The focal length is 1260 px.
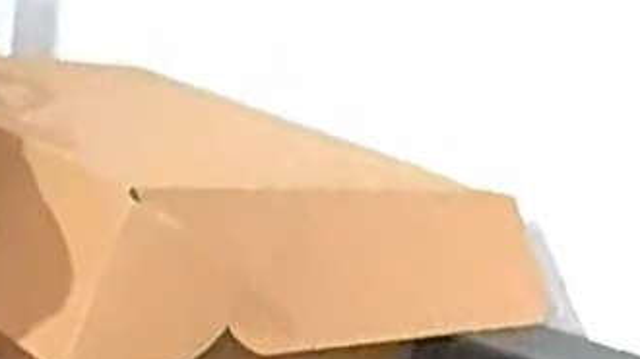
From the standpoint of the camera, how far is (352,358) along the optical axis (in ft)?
1.815

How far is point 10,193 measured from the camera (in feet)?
1.892

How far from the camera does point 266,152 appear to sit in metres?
0.750

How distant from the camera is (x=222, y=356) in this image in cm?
53.2

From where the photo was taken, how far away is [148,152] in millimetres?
698

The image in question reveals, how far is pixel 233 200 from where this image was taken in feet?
1.839

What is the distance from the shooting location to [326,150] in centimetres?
73.8

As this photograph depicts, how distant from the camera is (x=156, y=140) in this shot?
0.703 metres

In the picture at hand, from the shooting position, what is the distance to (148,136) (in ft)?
2.328
